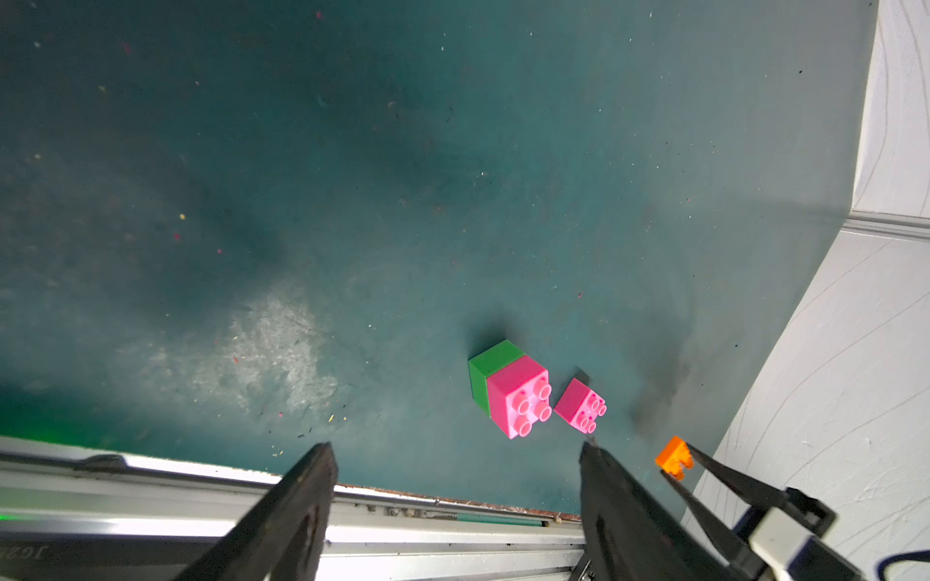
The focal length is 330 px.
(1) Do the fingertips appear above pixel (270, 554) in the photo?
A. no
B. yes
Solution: B
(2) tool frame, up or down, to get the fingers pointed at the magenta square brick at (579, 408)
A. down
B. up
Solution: A
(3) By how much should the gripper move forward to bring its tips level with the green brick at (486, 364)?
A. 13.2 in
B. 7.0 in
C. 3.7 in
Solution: C
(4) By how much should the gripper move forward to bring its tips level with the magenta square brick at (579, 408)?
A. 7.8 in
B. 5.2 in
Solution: B
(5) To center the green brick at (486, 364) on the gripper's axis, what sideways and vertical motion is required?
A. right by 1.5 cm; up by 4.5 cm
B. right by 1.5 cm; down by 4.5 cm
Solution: B
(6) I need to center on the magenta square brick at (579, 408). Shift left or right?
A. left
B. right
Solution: B
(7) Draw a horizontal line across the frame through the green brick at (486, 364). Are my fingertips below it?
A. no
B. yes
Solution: B
